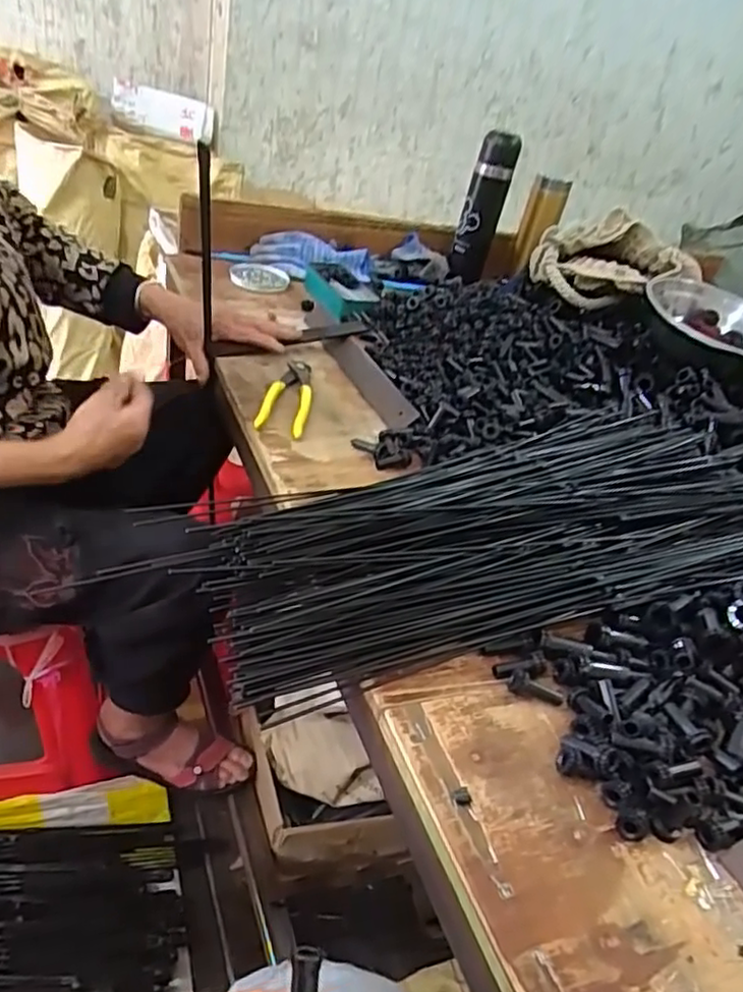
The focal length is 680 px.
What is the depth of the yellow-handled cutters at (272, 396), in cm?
78.3
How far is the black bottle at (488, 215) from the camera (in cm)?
115.7
